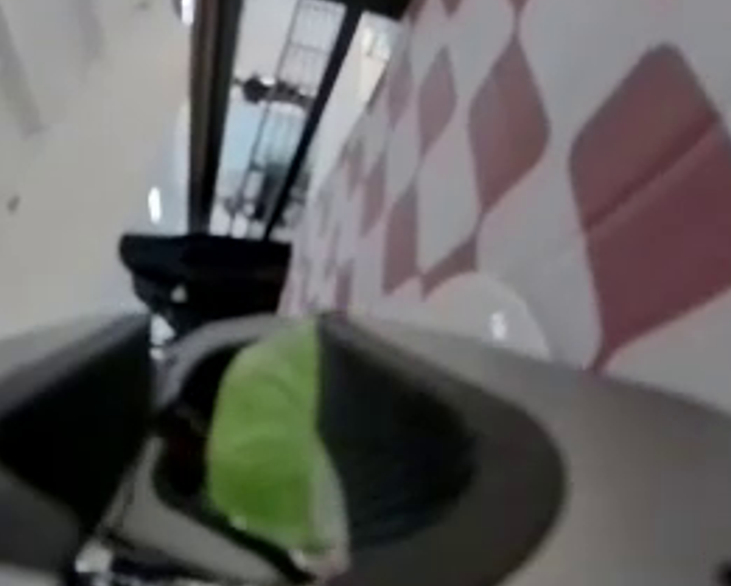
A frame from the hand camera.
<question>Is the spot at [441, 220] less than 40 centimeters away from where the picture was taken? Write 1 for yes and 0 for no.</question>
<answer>1</answer>
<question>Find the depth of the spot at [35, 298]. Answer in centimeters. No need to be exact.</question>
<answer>413 centimeters.</answer>
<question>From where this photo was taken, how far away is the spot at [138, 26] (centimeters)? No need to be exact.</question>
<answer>466 centimeters.</answer>
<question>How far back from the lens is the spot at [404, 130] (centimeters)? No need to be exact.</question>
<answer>39 centimeters.</answer>
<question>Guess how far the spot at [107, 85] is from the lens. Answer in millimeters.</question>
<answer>4461 millimeters.</answer>
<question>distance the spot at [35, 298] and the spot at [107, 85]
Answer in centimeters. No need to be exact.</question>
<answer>301 centimeters.</answer>
